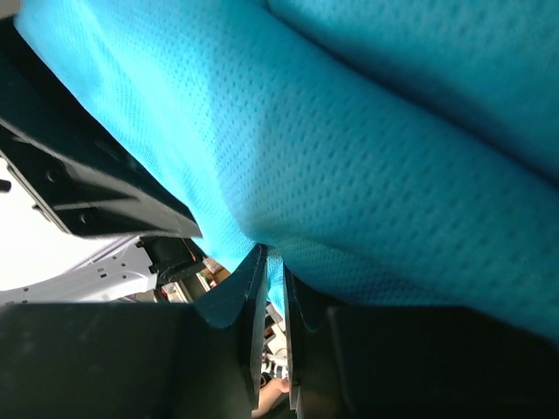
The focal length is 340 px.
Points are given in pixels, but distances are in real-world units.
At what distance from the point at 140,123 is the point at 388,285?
0.116 metres

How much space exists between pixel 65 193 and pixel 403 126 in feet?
0.581

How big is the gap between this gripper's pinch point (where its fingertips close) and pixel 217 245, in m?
0.027

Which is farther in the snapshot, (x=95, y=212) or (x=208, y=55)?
(x=95, y=212)

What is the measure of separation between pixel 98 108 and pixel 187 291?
0.666 metres

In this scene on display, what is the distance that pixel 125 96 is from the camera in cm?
13.9

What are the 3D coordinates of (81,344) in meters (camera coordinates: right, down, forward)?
(-0.019, 0.013, 0.033)

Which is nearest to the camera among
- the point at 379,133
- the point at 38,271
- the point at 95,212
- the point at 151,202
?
the point at 379,133

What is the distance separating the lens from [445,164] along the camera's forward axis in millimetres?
60

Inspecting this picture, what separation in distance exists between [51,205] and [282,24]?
6.22 inches

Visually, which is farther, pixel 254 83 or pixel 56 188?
pixel 56 188

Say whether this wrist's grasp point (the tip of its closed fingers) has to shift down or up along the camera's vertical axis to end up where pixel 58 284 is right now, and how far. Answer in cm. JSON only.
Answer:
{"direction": "down", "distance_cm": 8.0}

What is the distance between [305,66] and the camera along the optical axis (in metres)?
0.075

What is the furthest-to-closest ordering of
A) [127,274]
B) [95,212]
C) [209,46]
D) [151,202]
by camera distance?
[127,274] → [95,212] → [151,202] → [209,46]

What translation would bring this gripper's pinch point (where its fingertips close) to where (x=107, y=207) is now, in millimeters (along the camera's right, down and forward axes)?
(-92, -19, 37)

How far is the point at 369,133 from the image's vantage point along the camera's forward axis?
66 mm

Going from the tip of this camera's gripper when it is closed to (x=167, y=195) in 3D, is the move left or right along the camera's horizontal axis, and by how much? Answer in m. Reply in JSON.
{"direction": "left", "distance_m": 0.053}

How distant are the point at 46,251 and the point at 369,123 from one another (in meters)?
0.911

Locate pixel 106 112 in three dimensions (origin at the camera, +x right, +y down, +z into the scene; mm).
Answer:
(-76, -42, 148)

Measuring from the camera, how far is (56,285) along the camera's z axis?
440 mm

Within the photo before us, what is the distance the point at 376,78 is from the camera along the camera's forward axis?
0.070 m

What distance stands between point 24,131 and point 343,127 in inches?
5.60

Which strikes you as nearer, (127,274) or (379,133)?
(379,133)

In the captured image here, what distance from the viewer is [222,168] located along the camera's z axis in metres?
0.102

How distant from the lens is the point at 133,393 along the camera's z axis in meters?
0.030

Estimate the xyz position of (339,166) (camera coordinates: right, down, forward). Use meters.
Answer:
(0.012, -0.009, 0.071)

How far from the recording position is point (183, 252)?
54.2cm
